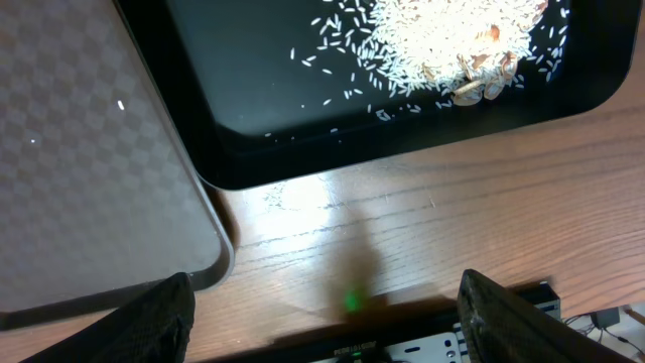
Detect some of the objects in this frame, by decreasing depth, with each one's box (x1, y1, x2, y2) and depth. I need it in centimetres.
1. gray tray: [0, 0, 234, 330], 27.3 cm
2. black tray: [115, 0, 641, 190], 22.7 cm

